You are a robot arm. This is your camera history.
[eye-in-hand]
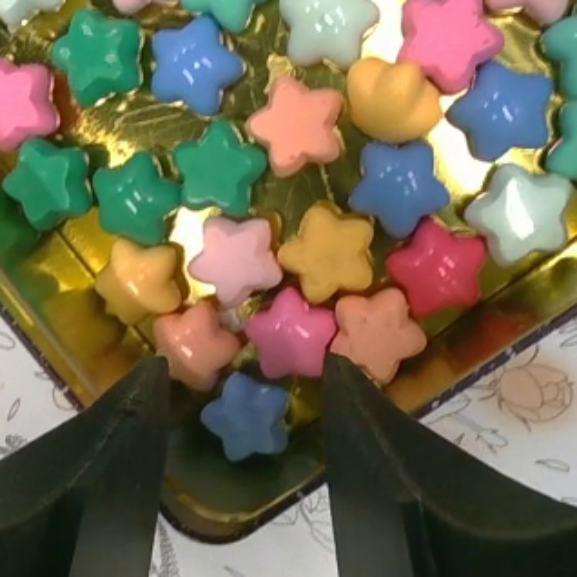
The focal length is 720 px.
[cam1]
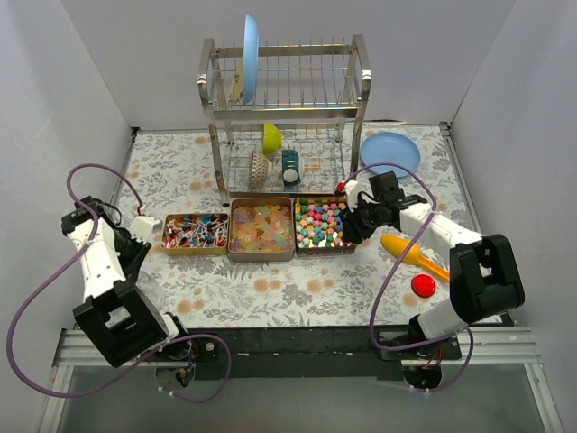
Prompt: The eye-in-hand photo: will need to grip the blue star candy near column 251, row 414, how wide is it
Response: Roughly 2.2 cm

